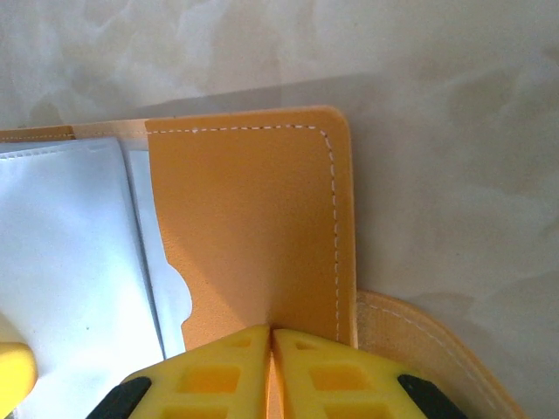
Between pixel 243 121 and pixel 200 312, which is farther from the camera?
pixel 200 312

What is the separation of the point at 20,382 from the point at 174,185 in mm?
78

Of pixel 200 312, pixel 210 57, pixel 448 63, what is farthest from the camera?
pixel 200 312

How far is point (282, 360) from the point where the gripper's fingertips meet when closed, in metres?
0.020

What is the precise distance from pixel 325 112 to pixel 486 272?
0.042 meters

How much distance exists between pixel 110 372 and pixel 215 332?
0.048 meters

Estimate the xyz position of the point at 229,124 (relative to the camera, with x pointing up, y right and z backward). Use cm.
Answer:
(2.0, -1.1, -7.8)

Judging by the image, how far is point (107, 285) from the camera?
113 millimetres

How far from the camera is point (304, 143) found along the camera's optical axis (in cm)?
7.0

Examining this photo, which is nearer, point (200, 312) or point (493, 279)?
point (493, 279)

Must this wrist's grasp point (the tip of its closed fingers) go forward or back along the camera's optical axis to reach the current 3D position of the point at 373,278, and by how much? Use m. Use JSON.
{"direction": "back", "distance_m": 0.018}

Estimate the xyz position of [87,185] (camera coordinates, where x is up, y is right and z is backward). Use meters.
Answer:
(0.008, -0.059, -0.104)

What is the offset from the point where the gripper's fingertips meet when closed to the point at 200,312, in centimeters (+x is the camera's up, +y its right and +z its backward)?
(0.5, -2.5, -1.1)

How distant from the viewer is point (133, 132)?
0.322 feet

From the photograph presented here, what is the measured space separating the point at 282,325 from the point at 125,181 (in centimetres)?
6.4

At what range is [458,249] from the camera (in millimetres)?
64

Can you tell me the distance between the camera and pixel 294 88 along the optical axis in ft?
0.240

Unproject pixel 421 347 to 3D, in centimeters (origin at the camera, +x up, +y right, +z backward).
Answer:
(-2.8, 3.0, -7.2)

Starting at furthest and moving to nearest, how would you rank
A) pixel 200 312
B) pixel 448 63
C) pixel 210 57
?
pixel 200 312
pixel 210 57
pixel 448 63

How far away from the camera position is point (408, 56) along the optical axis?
60 mm

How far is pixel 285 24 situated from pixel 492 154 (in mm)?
47

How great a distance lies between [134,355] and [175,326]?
0.069 ft

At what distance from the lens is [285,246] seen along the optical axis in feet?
0.261

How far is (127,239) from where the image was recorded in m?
0.109

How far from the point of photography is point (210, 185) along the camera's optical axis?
0.086 meters

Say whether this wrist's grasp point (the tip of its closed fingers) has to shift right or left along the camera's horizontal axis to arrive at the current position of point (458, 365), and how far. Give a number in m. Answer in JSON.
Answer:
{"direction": "right", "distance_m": 0.036}

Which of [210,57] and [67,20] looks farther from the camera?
[67,20]
